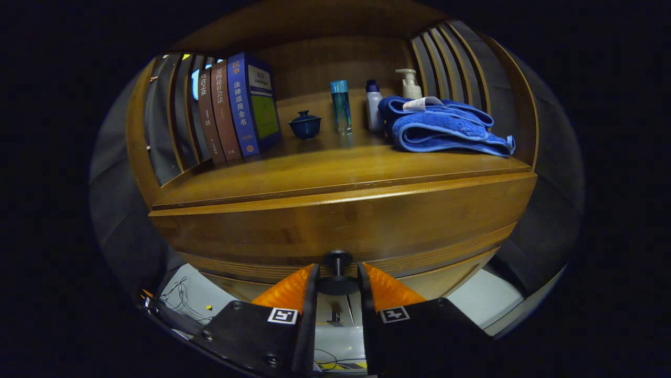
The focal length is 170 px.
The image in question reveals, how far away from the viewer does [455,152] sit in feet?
0.524

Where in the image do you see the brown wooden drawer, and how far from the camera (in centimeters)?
(335, 226), 12.0 centimeters

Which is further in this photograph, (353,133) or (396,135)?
(353,133)

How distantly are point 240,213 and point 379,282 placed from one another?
113 millimetres

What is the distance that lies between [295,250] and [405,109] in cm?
20.8

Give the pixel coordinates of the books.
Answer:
(236, 110)

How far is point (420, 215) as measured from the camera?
0.117m

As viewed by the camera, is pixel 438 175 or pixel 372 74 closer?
pixel 438 175

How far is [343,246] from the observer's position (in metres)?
0.130

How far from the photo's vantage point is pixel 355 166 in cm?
14.6

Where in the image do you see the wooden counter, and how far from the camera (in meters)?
(314,168), 0.156 meters

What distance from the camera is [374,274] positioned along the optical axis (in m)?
0.109

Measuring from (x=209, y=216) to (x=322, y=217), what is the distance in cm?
9.9

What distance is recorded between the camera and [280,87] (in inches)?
13.85

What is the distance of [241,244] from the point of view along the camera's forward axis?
12.6 cm

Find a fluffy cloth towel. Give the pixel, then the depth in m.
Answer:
[445,131], 0.146 m

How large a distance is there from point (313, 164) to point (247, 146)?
0.201 m

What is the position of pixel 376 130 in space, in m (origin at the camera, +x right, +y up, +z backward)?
(0.078, 0.156, -0.328)

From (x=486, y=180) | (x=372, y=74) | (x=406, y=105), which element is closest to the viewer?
(x=486, y=180)

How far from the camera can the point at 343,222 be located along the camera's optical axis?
11.8 centimetres

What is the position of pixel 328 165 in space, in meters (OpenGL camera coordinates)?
(-0.010, 0.034, -0.159)
